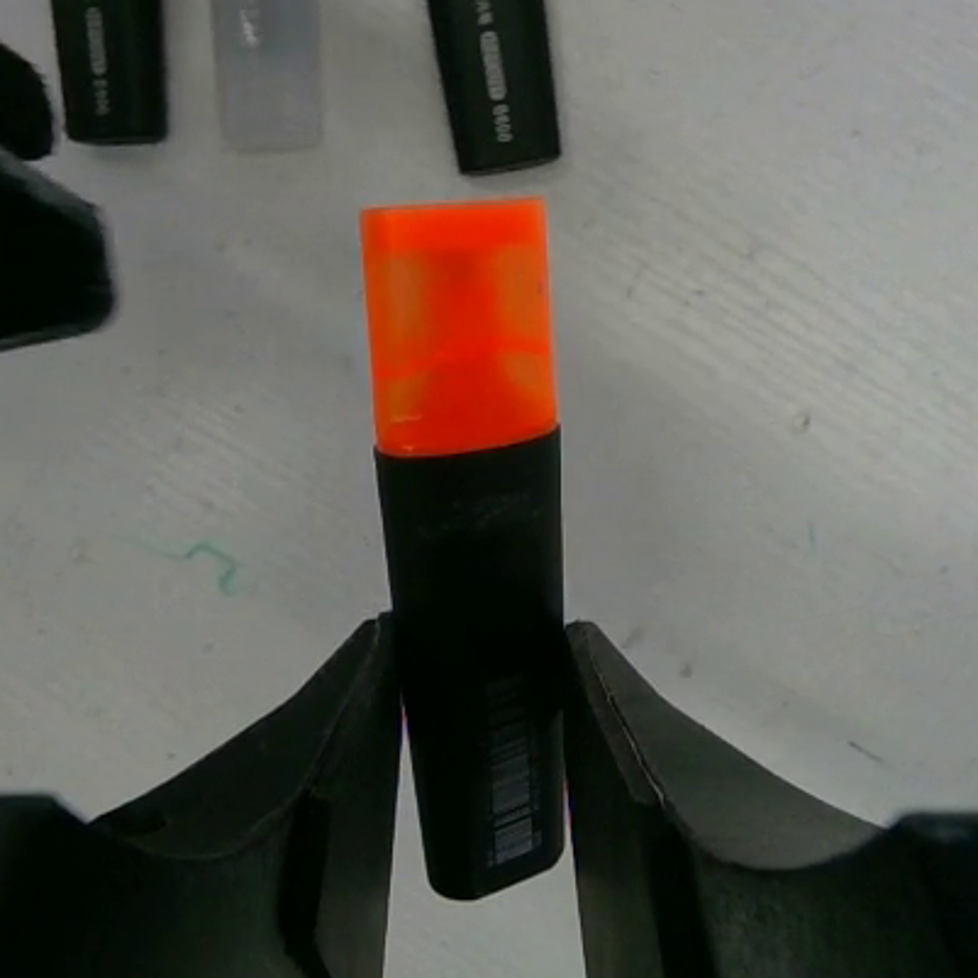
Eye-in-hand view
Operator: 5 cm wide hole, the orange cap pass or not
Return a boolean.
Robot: True
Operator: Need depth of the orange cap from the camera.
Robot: 12.2 cm.
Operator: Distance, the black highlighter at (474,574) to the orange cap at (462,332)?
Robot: 3.3 cm.
